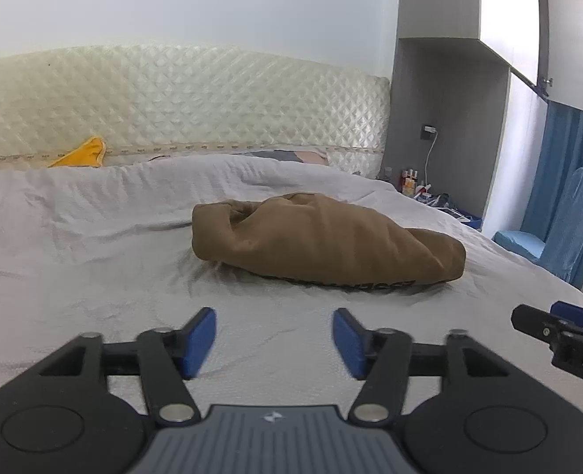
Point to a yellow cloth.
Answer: (82, 156)
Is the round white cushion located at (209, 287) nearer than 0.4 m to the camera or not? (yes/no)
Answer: This image doesn't seem to have a round white cushion in it.
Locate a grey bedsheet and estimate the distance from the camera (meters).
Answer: (56, 244), 0.60 m
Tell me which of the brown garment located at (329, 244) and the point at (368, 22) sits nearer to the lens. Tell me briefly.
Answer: Closer: the brown garment located at (329, 244)
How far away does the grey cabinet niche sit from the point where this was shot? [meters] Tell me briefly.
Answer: Depth: 1.59 m.
